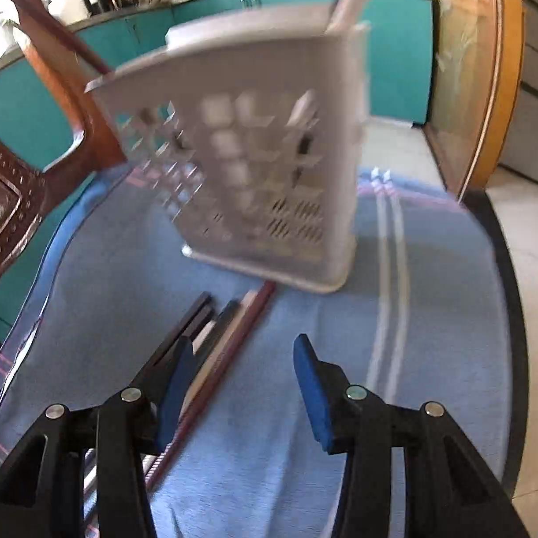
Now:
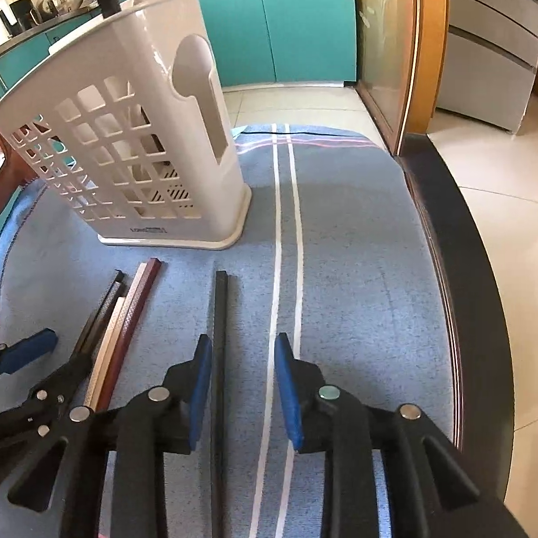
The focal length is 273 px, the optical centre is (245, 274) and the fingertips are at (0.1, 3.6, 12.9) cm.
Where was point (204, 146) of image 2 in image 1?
[350, 190]
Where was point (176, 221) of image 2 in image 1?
[289, 257]
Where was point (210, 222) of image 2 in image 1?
[326, 266]
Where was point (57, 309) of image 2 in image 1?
[124, 315]
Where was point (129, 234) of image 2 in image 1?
[225, 256]
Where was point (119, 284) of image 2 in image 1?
[209, 308]
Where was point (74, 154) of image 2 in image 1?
[201, 158]
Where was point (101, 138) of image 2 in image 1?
[246, 152]
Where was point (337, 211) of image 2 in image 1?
[437, 277]
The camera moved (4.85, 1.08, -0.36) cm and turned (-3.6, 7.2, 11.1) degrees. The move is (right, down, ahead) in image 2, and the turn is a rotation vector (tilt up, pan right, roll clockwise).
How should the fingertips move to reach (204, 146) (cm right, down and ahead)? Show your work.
In image 1: (350, 190)
Lens distortion: too large to triangulate
Depth by eye ≈ 12.7 cm
Right of the camera ≈ -2.1 cm
Down from the camera ≈ -6.5 cm
Offset = (right, down, depth) - fingertips = (-2.1, -6.5, 12.7) - (0.1, 3.6, 12.9) = (-2.2, -10.1, -0.2) cm
Between the fingers? no
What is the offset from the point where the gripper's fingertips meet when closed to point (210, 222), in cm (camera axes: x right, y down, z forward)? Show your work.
In image 1: (326, 266)
Lens distortion: small
Without the rotation = (326, 266) rotated by (3.6, -7.2, -11.1) degrees = (286, 237)
Disparity in x = 286 - 210 = 76 px
Pixels from centre = 286 - 245 = 41 px
Depth = (focal length · move right - pixels from centre · move ahead) / disparity = (273 · 4.85 - 41 · (-0.36)) / 76 = (1324.05 - (-14.76)) / 76 = 1338.81 / 76 = 17.6 cm
Right of the camera = (x - centre x) · depth / focal length = (210 - 245) · 17.6 / 273 = -2.3 cm
Down from the camera = (y - centre y) · depth / focal length = (222 - 274) · 17.6 / 273 = -3.4 cm
Offset = (right, down, depth) - fingertips = (-2.3, -3.4, 17.6) - (0.1, 3.6, 12.9) = (-2.4, -7.0, 4.7) cm
Between the fingers? no
